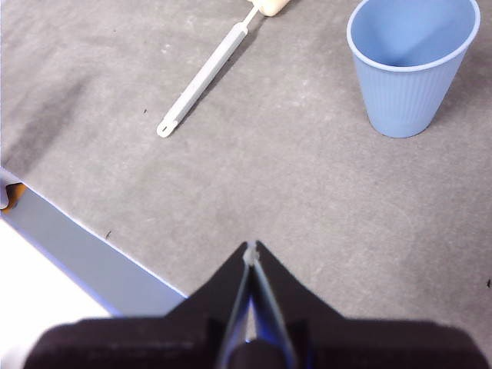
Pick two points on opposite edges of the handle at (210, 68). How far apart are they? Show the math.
True span ≈ 16.8 cm
Edge pixels: (159, 135), (245, 24)
Span in pixels = √((245 - 159)² + (135 - 24)²) = 140 px
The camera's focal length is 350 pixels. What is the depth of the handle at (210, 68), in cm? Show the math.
Distance = focal length × true span / span in pixels = 350 × 16.8 / 140 = 42.0 cm
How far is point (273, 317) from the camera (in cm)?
8.7
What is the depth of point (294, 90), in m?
0.380
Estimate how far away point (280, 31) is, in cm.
42.0
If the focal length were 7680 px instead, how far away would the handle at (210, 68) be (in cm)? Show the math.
Distance = focal length × true span / span in pixels = 7680 × 16.8 / 140 = 921.6 cm
